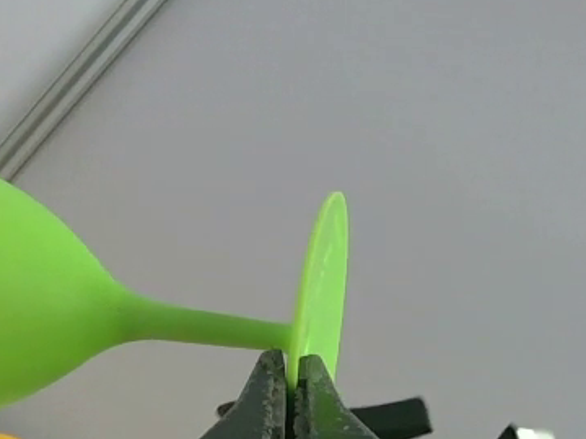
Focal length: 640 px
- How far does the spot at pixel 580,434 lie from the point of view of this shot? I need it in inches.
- 27.8in
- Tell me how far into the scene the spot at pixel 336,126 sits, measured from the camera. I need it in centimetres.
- 74.8cm
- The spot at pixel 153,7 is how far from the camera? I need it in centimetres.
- 77.8cm
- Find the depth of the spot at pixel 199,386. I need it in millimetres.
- 789mm
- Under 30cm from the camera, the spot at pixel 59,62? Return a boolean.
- False
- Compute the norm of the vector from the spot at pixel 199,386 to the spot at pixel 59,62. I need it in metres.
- 0.426m
